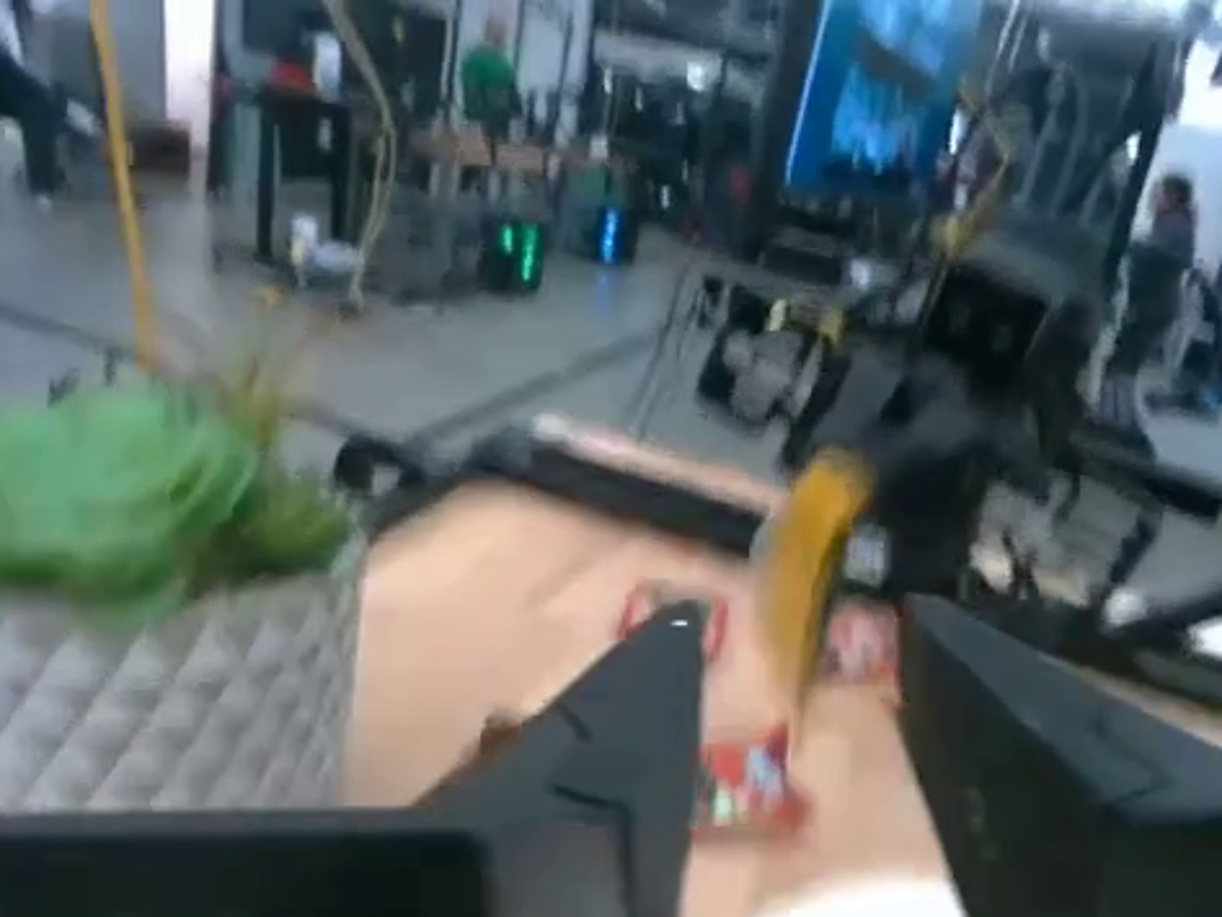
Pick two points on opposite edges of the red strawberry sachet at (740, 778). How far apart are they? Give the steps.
Actual span ≈ 5.0 cm
Opposite edges: (731, 742), (755, 837)
Span in the image = √((755 - 731)² + (837 - 742)²) = 98 px
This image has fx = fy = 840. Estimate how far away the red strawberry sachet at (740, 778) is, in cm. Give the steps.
Distance = focal length · actual span / span in the image = 840 · 5.0 / 98 = 42.9 cm
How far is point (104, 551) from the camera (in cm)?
23.8
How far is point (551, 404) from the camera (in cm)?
329.9
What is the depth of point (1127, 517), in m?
0.283
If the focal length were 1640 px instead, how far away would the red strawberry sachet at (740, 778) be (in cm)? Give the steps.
Distance = focal length · actual span / span in the image = 1640 · 5.0 / 98 = 83.7 cm
